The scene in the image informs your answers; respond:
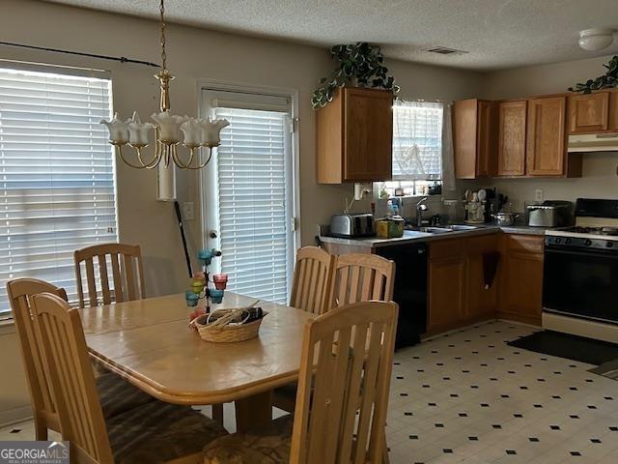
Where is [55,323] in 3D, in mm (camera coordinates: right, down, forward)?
(-847, 305, 1926)

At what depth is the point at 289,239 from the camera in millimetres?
4676

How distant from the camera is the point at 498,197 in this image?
607 cm

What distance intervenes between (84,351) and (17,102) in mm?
2105

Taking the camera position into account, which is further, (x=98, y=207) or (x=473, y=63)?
(x=473, y=63)

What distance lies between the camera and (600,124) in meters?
4.96

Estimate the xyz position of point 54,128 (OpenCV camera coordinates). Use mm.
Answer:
(-1526, -622, 3455)

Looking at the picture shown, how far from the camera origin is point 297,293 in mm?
3287

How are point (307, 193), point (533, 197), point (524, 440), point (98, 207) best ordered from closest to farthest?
1. point (524, 440)
2. point (98, 207)
3. point (307, 193)
4. point (533, 197)

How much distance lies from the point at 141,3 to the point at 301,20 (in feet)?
3.44

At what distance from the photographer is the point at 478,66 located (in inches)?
227

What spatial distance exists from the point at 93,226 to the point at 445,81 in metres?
3.80

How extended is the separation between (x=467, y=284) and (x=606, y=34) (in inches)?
90.1

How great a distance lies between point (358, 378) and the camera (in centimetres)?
182

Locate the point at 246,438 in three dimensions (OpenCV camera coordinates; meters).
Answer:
(-0.23, 0.77, 2.14)

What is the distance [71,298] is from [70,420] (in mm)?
1645

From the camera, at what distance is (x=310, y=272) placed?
10.6 feet

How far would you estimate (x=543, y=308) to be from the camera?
5160mm

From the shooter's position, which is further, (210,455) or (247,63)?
(247,63)

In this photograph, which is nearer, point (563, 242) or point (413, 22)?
point (413, 22)

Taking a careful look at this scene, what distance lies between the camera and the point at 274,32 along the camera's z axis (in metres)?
4.16

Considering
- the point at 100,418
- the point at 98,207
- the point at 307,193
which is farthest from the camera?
the point at 307,193

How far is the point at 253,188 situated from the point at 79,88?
4.67ft
